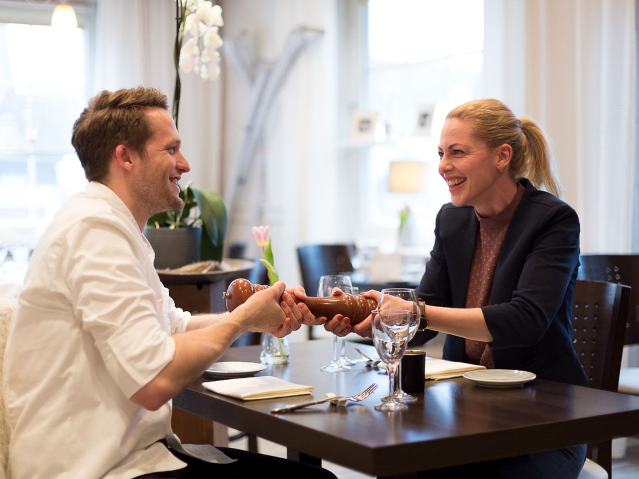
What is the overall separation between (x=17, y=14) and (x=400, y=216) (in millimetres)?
3613

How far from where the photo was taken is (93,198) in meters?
1.39

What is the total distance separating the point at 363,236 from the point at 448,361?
3722 mm

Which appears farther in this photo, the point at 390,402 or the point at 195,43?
the point at 195,43

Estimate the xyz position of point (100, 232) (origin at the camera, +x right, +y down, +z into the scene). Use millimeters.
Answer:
(-388, -13, 1265)

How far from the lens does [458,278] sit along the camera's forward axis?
2.00 meters

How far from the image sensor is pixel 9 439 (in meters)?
1.29

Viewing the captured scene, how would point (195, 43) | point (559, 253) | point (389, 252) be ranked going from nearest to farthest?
point (559, 253)
point (195, 43)
point (389, 252)

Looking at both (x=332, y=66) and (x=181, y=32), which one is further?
(x=332, y=66)

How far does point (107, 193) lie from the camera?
142 centimetres

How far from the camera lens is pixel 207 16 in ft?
9.23

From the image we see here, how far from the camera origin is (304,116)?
544 cm

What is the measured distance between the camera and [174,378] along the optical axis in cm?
121

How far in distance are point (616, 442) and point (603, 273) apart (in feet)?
3.06

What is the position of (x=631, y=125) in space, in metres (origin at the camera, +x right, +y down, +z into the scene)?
(1.49, -0.54, 3.45)

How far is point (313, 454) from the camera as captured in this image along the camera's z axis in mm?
1120

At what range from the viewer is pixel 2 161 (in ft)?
19.0

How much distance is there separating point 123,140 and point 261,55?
477 cm

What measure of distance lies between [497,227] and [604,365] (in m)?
0.46

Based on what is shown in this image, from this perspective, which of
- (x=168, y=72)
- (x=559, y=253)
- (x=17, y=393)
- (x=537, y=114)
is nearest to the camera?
(x=17, y=393)

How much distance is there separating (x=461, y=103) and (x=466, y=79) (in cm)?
18

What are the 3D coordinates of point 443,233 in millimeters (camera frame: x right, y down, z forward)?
(355, -17, 2070)
